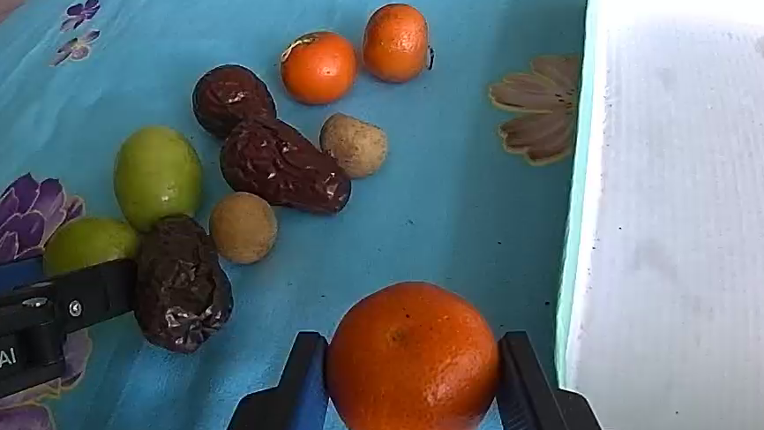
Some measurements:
Viewed upside down, would the wrinkled date at [269, 161] look higher in the photo than the tangerine at [411, 359]?
Options: no | yes
no
With a dark bar growing down from the image's top, would the tangerine at [411, 359] stay uncovered longer than the wrinkled date at [269, 161]?
Options: no | yes
yes
Suppose a light puff of air blows the tangerine at [411, 359] slightly toward the camera's right. Do the tangerine at [411, 359] and the wrinkled date at [269, 161] end up closer together or further apart?
Options: closer together | further apart
further apart
Scanning the photo from left to right, which object comes up first: the tangerine at [411, 359] or the wrinkled date at [269, 161]?
Options: the tangerine | the wrinkled date
the wrinkled date
